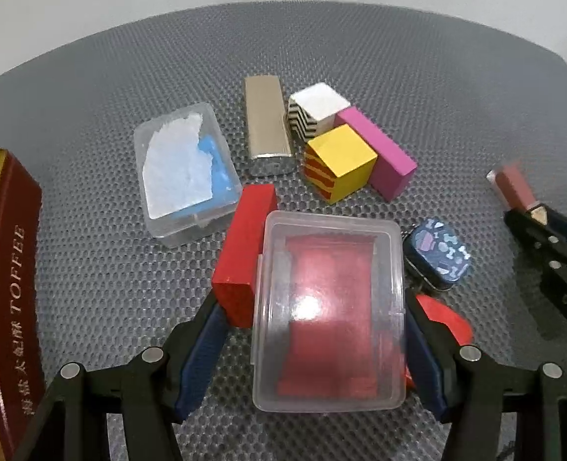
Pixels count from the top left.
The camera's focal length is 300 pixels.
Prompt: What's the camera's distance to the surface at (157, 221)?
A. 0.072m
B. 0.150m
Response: B. 0.150m

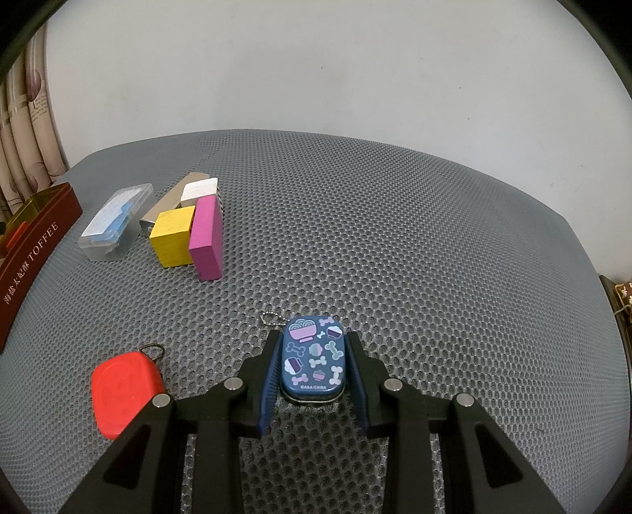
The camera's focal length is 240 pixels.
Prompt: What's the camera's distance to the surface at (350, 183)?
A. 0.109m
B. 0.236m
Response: B. 0.236m

